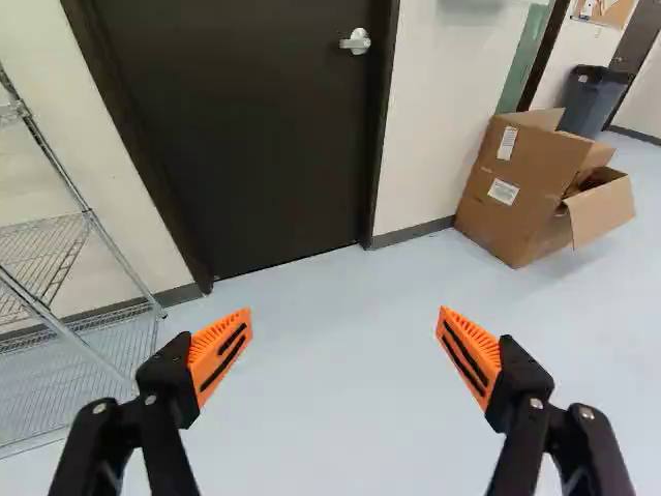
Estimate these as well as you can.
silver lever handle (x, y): (x=356, y=41)
